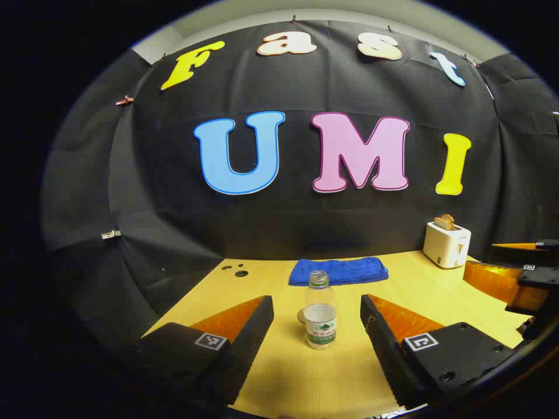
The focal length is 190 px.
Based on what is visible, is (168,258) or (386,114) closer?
(386,114)

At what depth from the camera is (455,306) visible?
26.5 centimetres

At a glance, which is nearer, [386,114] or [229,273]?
[386,114]

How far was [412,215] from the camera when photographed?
602 mm

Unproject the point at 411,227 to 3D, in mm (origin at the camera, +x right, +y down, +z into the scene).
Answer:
(533, 83, 617)

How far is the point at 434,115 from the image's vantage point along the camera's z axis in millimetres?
458

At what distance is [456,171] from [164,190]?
4.059ft

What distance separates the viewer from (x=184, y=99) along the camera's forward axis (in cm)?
56.6

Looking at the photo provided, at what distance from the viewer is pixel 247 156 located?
0.594m

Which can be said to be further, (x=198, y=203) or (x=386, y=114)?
(x=198, y=203)

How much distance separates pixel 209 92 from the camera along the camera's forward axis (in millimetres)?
550

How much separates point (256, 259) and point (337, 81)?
0.835m

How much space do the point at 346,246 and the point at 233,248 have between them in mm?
442

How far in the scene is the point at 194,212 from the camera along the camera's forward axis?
0.672m

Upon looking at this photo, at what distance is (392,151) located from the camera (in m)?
0.533

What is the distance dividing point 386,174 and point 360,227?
0.806 ft

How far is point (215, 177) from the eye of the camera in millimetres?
621

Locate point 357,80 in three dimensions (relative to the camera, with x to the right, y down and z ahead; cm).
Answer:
(25.0, -53.9, 47.7)

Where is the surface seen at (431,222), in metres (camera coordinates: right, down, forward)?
(0.637, 0.062, 0.592)

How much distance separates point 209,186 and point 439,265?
3.098 ft

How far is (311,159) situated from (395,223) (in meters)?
0.430
